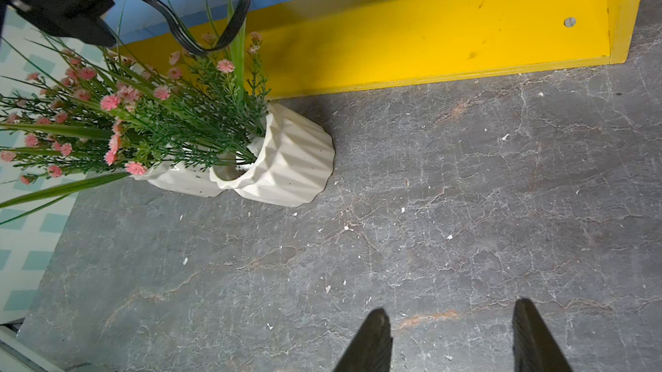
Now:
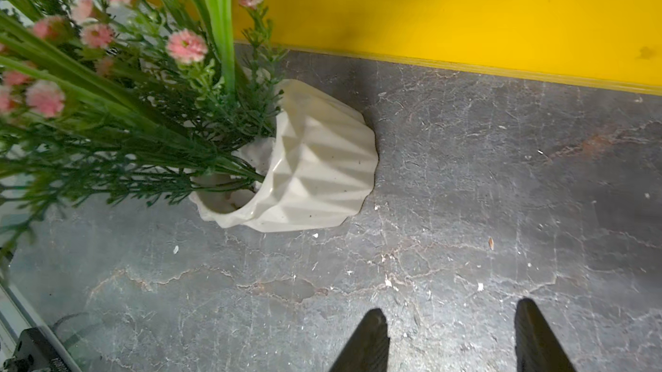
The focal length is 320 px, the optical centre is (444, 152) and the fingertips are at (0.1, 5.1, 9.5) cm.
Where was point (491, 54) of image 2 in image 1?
[397, 73]
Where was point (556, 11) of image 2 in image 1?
[428, 43]
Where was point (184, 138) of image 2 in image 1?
[215, 128]
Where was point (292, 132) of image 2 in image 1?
[276, 124]
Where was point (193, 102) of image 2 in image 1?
[220, 107]
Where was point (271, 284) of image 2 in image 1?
[263, 258]
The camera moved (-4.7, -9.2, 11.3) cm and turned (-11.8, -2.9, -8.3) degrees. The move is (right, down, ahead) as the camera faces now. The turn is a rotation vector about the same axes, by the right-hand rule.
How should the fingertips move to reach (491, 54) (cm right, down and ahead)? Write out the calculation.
In image 1: (397, 73)
Lens distortion: small
Corrected for the turn = (397, 73) rotated by (11.8, 2.9, 8.3) degrees = (428, -6)
Shift in x = 428 − 491 = -63 px
Pixels from centre = 428 − 444 = -16 px
Depth = (focal length × move right − pixels from centre × move ahead) ÷ shift = (320 × (-4.7) − (-16) × 11.3) ÷ (-63) = (-1504 − (-180.8)) ÷ (-63) = -1323.2 ÷ (-63) = 21.0 cm
Right of the camera ≈ 3.1 cm
Down from the camera ≈ -6.0 cm
Offset = (right, down, depth) − fingertips = (3.1, -6.0, 21.0) − (0.1, 5.1, 9.5) = (3.0, -11.1, 11.5) cm
Is that point where the fingertips would close? no
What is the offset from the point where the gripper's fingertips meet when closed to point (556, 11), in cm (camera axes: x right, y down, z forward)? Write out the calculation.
In image 1: (428, 43)
Lens distortion: small
Corrected for the turn = (428, 43) rotated by (11.8, 2.9, 8.3) degrees = (466, -37)
Shift in x = 466 − 556 = -90 px
Pixels from centre = 466 − 444 = 22 px
Depth = (focal length × move right − pixels from centre × move ahead) ÷ shift = (320 × (-4.7) − 22 × 11.3) ÷ (-90) = (-1504 − 248.6) ÷ (-90) = -1752.6 ÷ (-90) = 19.5 cm
Right of the camera ≈ 6.8 cm
Down from the camera ≈ -7.9 cm
Offset = (right, down, depth) − fingertips = (6.8, -7.9, 19.5) − (0.1, 5.1, 9.5) = (6.7, -13.0, 10.0) cm
Is that point where the fingertips would close? no
